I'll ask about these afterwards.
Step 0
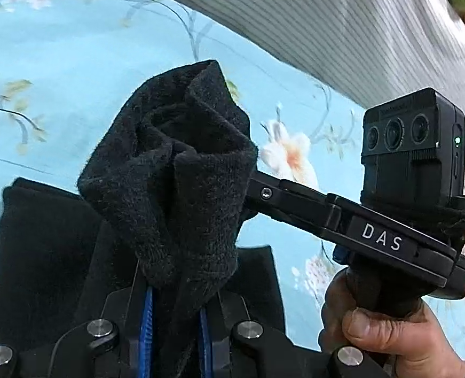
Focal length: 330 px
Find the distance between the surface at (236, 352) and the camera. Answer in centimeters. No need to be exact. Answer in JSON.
{"value_cm": 8}
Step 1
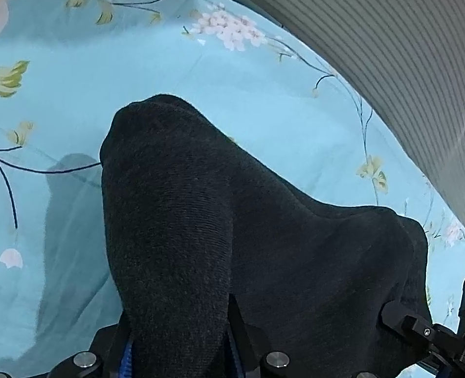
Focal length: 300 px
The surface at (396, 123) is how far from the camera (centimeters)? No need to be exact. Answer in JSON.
{"value_cm": 42}
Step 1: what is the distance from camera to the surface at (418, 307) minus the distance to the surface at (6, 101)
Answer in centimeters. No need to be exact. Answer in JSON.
{"value_cm": 6}
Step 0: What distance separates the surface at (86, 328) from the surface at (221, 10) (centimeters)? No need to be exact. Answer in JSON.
{"value_cm": 44}
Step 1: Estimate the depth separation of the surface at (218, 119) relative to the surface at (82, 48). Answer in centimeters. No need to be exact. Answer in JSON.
{"value_cm": 5}
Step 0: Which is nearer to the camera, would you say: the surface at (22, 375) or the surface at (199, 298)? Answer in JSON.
{"value": "surface at (22, 375)"}
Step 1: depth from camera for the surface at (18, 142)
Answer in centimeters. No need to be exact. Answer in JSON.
{"value_cm": 14}
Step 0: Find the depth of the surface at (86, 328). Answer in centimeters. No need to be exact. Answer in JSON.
{"value_cm": 7}
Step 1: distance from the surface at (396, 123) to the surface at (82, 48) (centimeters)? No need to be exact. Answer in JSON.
{"value_cm": 43}
